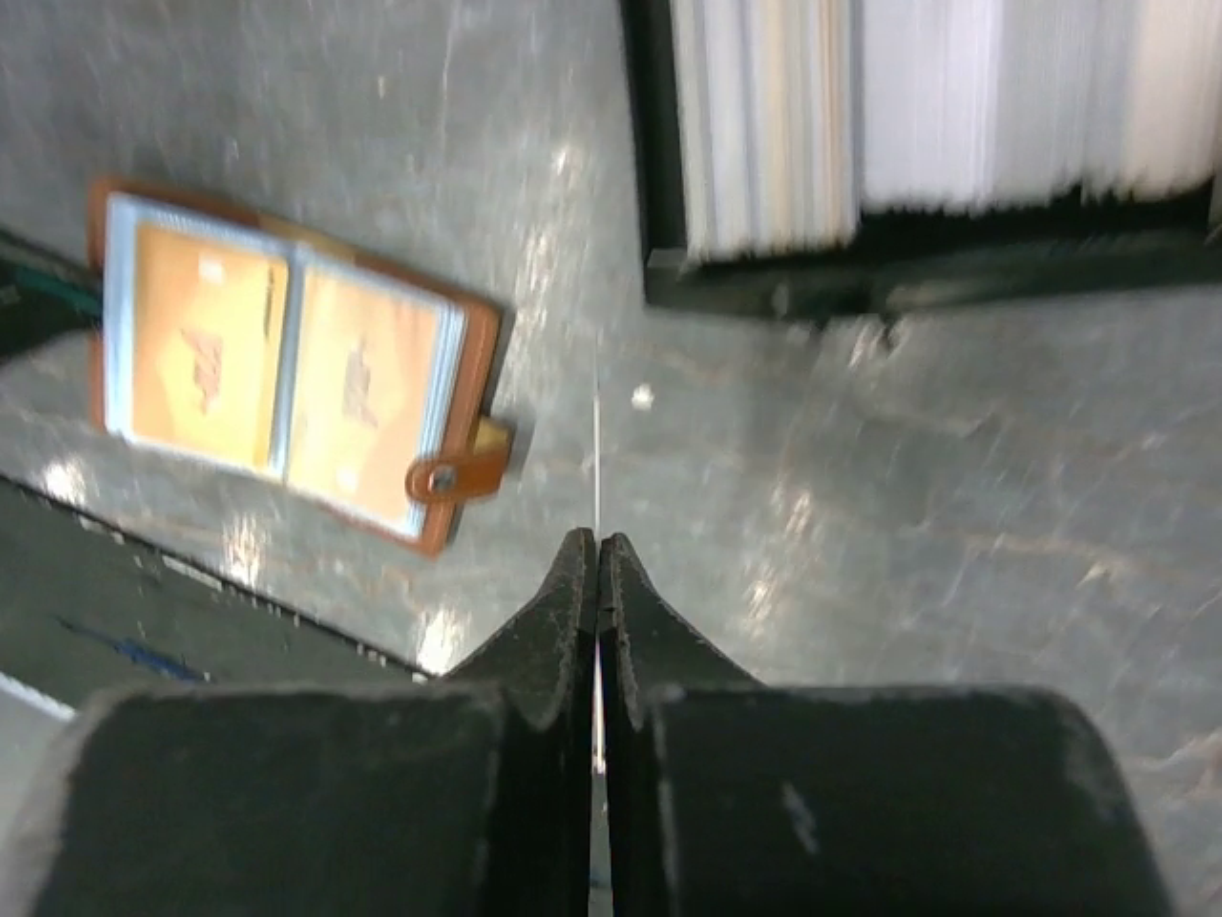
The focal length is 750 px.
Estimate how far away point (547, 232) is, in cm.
25.0
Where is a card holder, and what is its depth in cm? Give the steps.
Location: (273, 352)
Edges: (103, 293), (509, 445)
Apparent span = sqrt((509 - 103)^2 + (445 - 293)^2) = 434 px
Physical span: about 15.8 cm
Distance from the camera = focal length * physical span / apparent span = 750 * 15.8 / 434 = 27.3 cm
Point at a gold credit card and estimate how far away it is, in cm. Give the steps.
Location: (210, 297)
Edges: (133, 338), (278, 353)
Apparent span = sqrt((278 - 133)^2 + (353 - 338)^2) = 146 px
Physical span: about 5.5 cm
Distance from the camera = focal length * physical span / apparent span = 750 * 5.5 / 146 = 28.3 cm
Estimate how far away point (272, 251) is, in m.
0.27
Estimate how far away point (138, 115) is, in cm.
27.5
